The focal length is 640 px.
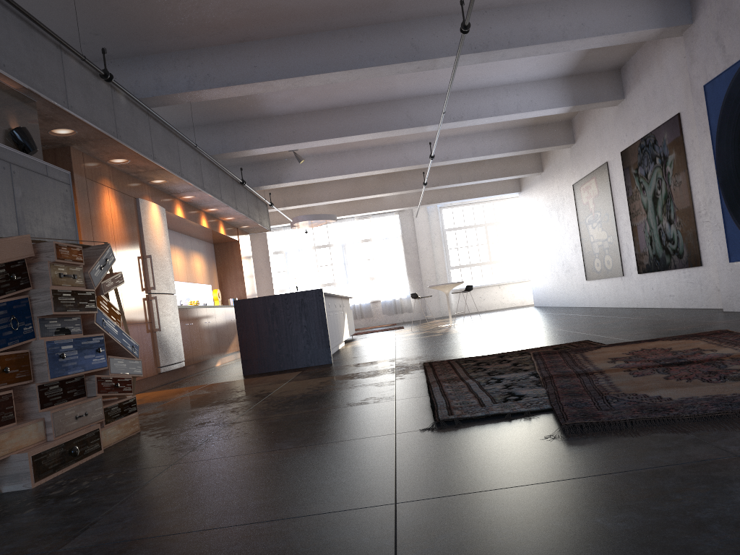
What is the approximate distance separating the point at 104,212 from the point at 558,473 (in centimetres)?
657

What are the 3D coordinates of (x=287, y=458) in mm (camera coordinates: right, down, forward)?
(-497, 760, 2913)

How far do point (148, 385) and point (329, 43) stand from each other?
472cm

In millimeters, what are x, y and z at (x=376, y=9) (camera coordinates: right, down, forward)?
(-242, -3191, 7247)

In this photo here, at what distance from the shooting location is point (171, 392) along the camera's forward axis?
7.17 metres

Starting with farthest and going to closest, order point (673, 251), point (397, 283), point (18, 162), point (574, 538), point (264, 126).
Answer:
point (397, 283) → point (264, 126) → point (673, 251) → point (18, 162) → point (574, 538)

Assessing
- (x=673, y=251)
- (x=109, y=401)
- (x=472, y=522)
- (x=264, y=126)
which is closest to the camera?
(x=472, y=522)

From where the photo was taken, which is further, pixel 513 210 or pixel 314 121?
pixel 513 210

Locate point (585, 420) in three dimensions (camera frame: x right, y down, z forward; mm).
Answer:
(792, 544, 2687)

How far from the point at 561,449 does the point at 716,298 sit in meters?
7.01

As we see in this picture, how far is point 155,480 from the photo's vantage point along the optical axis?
283 cm

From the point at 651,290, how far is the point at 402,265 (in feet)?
39.5

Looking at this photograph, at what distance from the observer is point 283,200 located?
16287 millimetres

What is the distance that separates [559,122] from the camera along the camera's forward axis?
1345 cm

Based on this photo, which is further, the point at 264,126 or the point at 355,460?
the point at 264,126

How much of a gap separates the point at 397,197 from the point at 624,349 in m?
14.6

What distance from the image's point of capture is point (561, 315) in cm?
1214

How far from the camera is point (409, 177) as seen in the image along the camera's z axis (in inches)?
642

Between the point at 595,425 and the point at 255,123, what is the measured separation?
9.09 metres

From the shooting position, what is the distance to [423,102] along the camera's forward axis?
10511 mm

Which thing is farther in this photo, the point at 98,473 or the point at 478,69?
the point at 478,69

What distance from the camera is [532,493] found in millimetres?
1946

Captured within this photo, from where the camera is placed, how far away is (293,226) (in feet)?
46.8
